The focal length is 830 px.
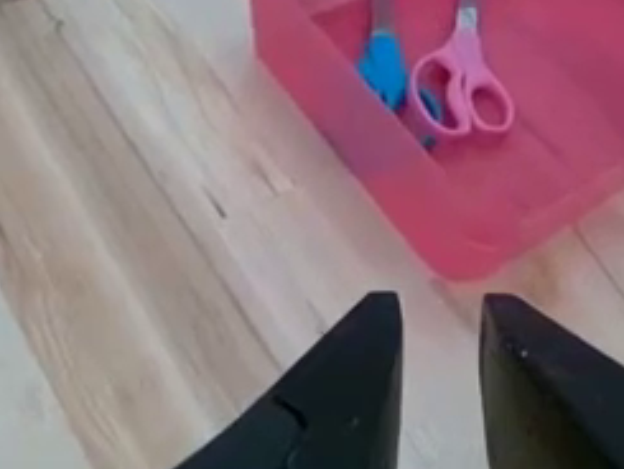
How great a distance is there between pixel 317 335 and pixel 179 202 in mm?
86

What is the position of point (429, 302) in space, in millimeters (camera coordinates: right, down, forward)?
(52, 29, 362)

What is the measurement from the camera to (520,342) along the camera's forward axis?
0.288 feet

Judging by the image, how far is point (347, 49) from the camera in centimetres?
43.0

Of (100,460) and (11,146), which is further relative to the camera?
(11,146)

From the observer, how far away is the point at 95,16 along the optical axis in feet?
1.385

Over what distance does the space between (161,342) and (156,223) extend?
0.056 meters

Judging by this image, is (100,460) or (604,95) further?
(604,95)

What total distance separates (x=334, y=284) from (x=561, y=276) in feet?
0.349

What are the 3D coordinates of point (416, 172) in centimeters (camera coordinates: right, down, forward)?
(4.3, -2.5, 33.3)

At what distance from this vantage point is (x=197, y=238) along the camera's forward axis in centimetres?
36.4

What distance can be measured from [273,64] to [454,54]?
0.094 m

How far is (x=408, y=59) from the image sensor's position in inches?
16.96

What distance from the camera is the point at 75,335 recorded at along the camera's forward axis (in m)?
0.335

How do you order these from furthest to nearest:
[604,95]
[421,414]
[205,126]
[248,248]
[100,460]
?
1. [604,95]
2. [205,126]
3. [248,248]
4. [421,414]
5. [100,460]

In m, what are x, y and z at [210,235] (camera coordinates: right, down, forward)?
(-0.044, 0.000, 0.365)

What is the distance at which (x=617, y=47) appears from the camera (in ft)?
1.493

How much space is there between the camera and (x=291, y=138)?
398mm

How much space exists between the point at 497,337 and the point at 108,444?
9.86 inches

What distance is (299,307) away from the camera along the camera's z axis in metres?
0.353

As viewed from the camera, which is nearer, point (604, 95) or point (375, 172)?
point (375, 172)

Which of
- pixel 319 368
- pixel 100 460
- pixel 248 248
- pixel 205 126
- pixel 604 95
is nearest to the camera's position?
pixel 319 368
